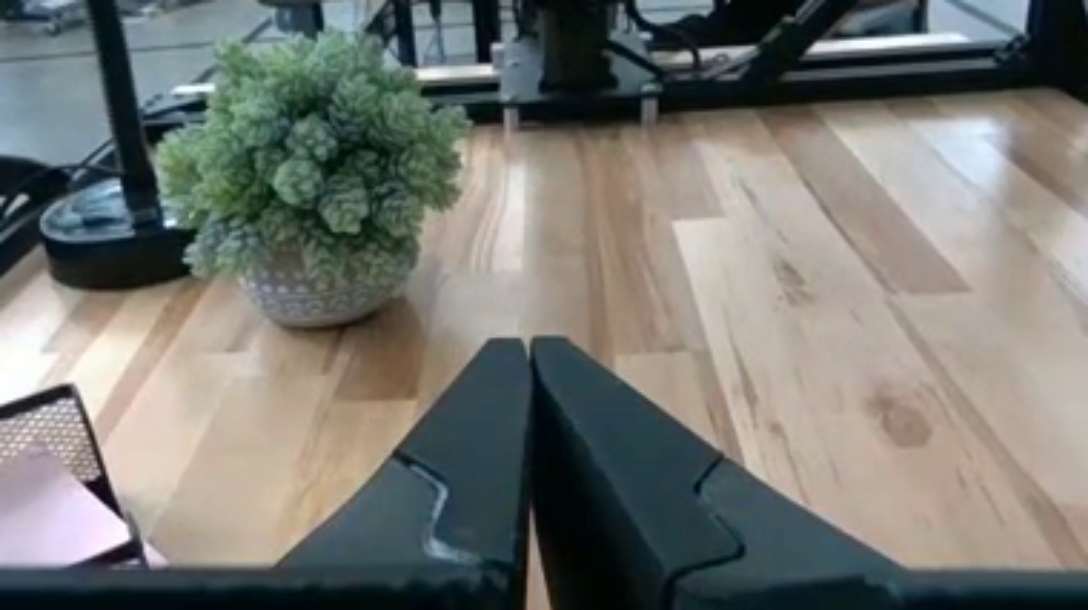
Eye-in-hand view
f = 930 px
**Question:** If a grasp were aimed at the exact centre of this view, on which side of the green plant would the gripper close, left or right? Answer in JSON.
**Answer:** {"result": "right"}

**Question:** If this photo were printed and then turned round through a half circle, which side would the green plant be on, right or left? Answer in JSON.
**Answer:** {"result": "right"}

